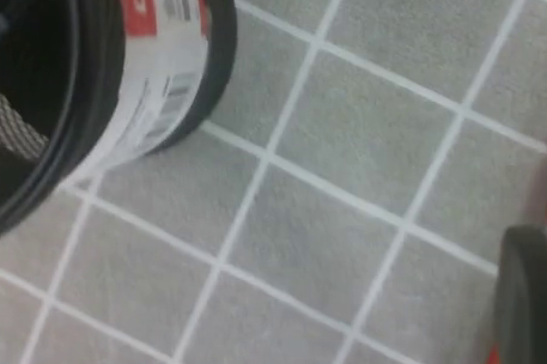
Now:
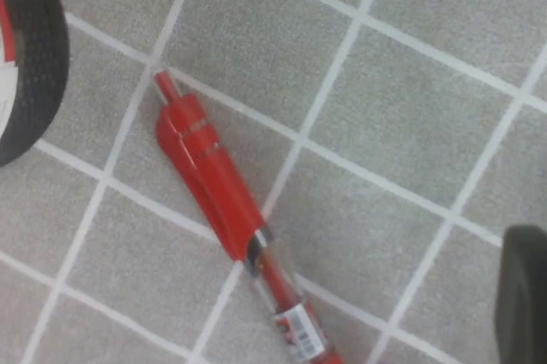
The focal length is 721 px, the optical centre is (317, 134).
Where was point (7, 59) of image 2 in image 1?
[202, 32]
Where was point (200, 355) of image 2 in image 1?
[360, 329]
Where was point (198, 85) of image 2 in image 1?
[361, 62]
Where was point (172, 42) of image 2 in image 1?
[338, 21]
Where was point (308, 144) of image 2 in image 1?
[471, 115]
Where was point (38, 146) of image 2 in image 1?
[203, 127]
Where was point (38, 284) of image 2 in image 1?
[200, 263]
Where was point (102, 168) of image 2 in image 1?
[265, 146]
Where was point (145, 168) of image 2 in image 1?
[308, 144]
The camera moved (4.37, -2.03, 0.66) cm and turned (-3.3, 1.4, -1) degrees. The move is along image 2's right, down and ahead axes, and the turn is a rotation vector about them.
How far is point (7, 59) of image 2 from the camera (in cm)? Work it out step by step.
Same point in image 1: (202, 32)
Lens distortion: small
With the camera's turn undone = (202, 32) rotated by (3.3, -1.4, 1) degrees = (185, -13)
Parallax in x = 185 − 7 = 178 px
Pixels from centre = 185 − 317 = -132 px
Depth = (focal length × move right − pixels from centre × move ahead) / parallax = (721 × 4.37 − (-132) × 0.66) / 178 = (3150.77 − (-87.12)) / 178 = 3237.89 / 178 = 18.2 cm
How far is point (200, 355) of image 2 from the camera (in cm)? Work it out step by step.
Same point in image 1: (360, 329)
Lens distortion: small
With the camera's turn undone = (360, 329) rotated by (3.3, -1.4, 1) degrees = (339, 285)
Parallax in x = 339 − 200 = 139 px
Pixels from centre = 339 − 317 = 22 px
Depth = (focal length × move right − pixels from centre × move ahead) / parallax = (721 × 4.37 − 22 × 0.66) / 139 = (3150.77 − 14.52) / 139 = 3136.25 / 139 = 22.6 cm
